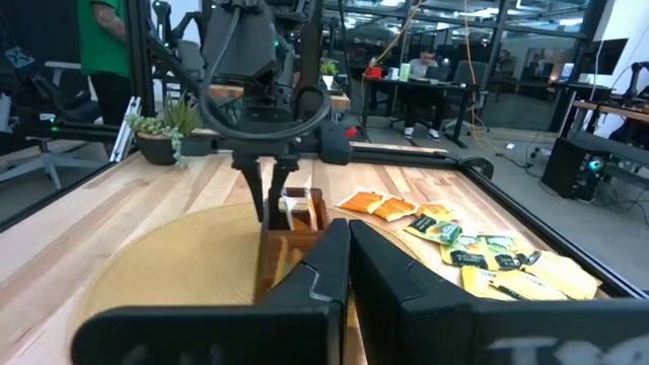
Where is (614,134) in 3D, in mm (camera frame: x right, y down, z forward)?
(2829, -450, 3168)

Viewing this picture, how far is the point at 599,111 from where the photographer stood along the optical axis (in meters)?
3.03

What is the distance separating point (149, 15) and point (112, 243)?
1.569ft

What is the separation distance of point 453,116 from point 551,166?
1471 millimetres

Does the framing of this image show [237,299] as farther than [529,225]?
No

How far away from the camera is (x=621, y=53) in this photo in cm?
320.9

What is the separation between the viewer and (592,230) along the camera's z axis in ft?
7.84

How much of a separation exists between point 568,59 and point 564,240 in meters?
5.00

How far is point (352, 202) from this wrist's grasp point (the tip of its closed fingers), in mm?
444

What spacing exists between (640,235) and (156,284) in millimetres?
3249

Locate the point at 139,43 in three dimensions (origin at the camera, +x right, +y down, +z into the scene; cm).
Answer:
(-36.1, -27.1, 64.4)

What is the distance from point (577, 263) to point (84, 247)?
0.62 metres

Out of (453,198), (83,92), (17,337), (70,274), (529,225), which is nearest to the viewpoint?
(17,337)

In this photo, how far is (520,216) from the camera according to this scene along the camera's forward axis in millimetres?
557

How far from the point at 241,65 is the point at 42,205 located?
0.39m

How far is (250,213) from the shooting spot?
1.602ft

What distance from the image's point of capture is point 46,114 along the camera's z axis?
71.3 cm

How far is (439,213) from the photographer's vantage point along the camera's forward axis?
539 millimetres

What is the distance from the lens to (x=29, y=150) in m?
2.29

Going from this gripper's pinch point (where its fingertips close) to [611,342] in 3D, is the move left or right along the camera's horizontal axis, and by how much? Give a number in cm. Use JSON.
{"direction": "right", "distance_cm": 2.0}

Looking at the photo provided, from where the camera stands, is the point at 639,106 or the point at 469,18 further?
the point at 469,18

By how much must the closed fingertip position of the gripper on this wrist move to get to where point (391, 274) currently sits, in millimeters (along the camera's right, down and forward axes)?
(4, 1, -41)

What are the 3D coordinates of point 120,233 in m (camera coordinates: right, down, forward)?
(-0.252, 0.066, 0.407)

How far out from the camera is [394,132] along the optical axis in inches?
168.12

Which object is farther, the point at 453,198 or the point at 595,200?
the point at 595,200

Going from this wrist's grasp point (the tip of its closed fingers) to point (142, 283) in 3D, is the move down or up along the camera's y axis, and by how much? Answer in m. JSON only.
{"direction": "down", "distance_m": 0.085}

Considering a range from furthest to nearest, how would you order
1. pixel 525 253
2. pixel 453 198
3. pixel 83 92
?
pixel 83 92
pixel 453 198
pixel 525 253
